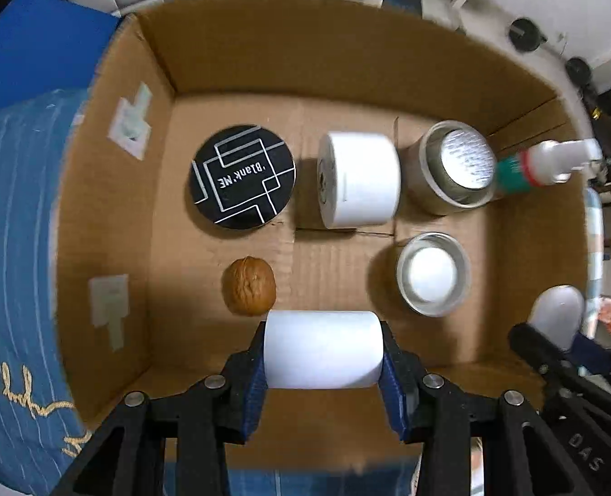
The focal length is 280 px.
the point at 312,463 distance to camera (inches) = 3.9
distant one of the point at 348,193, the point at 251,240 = point at 251,240
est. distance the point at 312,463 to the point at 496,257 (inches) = 9.2
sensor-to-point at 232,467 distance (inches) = 3.7
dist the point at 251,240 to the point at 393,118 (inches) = 6.1
